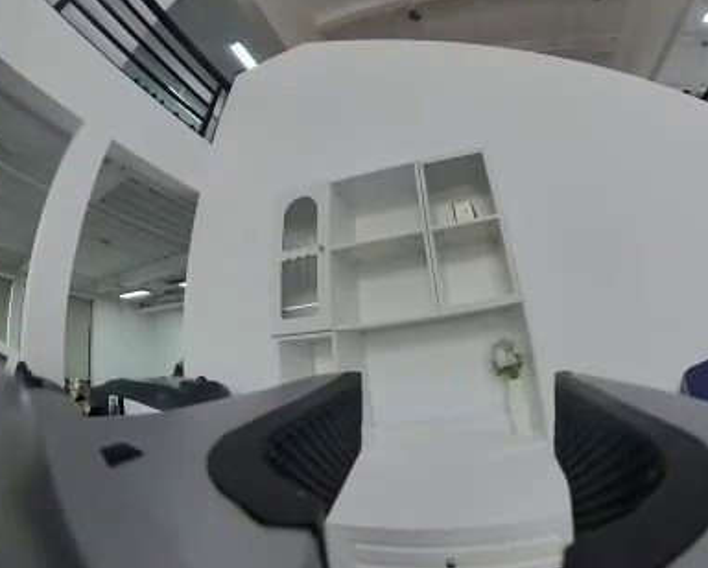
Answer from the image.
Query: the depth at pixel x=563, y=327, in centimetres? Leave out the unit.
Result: 90.2
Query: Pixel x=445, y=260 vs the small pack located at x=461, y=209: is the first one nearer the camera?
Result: No.
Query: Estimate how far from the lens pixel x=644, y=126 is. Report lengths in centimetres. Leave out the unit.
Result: 79.5
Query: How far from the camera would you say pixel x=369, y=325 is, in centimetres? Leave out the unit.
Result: 103.3
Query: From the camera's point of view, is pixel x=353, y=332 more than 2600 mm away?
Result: No.
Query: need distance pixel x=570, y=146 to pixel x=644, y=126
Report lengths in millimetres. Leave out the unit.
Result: 518
